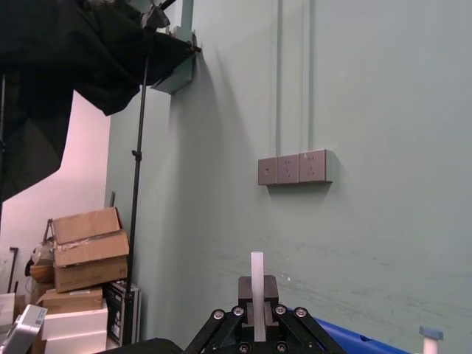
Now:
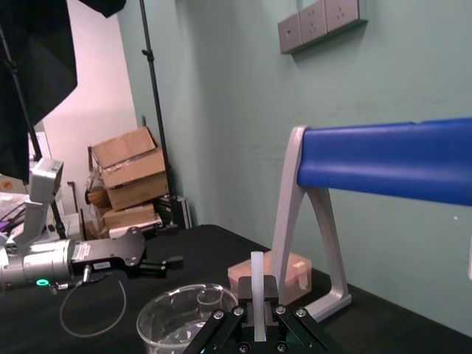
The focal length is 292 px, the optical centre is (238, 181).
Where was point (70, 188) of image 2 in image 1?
[11, 255]
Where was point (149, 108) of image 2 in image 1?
[122, 188]
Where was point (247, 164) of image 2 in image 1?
[211, 270]
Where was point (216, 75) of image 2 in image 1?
[195, 180]
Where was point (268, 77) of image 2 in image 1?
[243, 197]
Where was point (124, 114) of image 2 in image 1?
[94, 186]
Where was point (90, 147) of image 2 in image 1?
[50, 220]
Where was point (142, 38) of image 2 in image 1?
[131, 124]
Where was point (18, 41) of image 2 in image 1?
[15, 122]
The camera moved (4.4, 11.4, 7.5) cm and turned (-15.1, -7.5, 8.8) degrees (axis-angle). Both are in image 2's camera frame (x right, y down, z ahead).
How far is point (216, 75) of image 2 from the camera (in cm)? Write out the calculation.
Match in image 1: (195, 180)
Lens distortion: small
With the camera's turn undone = (195, 180) rotated by (15.1, 7.5, -8.8) degrees = (227, 106)
Parallax in y = 106 - 75 = 31 px
Pixels from centre = 106 - 181 = -75 px
Depth = (focal length × move down - pixels from centre × move ahead) / parallax = (292 × 11.4 - (-75) × 7.5) / 31 = (3328.8 - (-562.5)) / 31 = 3891.3 / 31 = 125.5 cm
